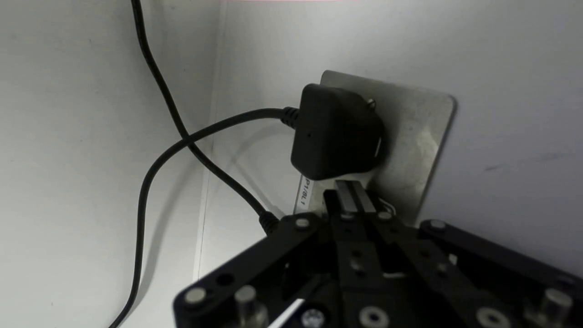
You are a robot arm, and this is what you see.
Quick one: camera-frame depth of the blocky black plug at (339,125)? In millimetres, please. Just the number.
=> 151
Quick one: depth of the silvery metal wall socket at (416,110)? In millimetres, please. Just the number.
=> 141
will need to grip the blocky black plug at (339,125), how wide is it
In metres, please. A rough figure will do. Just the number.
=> 0.05
